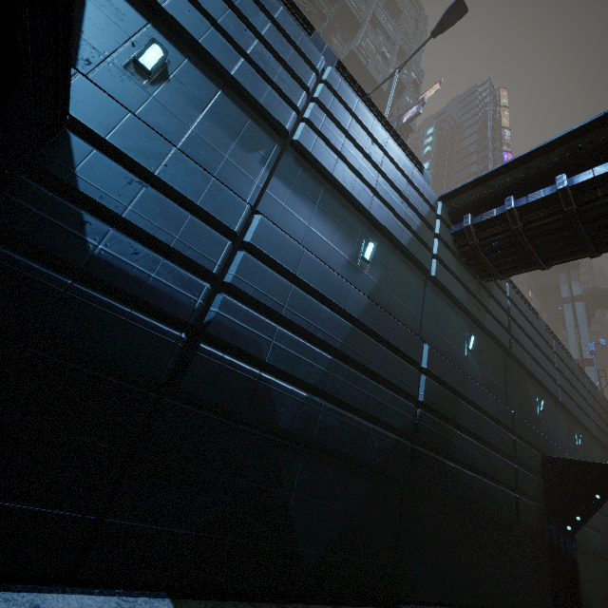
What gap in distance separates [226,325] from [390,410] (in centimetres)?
450

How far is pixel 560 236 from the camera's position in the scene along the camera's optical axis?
9430 mm

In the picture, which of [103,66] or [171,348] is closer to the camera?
[171,348]

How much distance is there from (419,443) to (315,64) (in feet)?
34.1

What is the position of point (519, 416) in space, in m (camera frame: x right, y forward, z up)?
(8.32, 11.75, -4.35)

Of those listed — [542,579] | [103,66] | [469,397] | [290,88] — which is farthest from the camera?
[542,579]

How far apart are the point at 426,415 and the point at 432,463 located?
114cm

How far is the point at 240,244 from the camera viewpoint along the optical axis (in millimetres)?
5805

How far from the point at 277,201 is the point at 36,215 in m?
4.12

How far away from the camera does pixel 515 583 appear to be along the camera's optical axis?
30.7 feet

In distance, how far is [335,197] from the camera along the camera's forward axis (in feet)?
26.0

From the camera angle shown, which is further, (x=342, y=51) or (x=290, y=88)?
(x=342, y=51)

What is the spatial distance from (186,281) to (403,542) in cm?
727

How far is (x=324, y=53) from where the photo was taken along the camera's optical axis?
928 cm

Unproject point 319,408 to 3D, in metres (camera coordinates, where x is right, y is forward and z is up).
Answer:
(0.30, 5.88, -2.01)

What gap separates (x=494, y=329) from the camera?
1208 cm

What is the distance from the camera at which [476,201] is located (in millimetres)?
10781

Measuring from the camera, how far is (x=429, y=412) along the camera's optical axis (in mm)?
8484

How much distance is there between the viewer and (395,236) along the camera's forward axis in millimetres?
8953

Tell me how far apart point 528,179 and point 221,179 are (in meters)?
9.56

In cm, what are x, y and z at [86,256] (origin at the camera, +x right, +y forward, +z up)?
(-287, 402, 63)

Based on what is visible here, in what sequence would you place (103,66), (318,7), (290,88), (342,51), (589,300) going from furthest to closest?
(589,300) > (342,51) > (318,7) > (290,88) > (103,66)

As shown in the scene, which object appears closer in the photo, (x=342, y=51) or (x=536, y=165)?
(x=536, y=165)
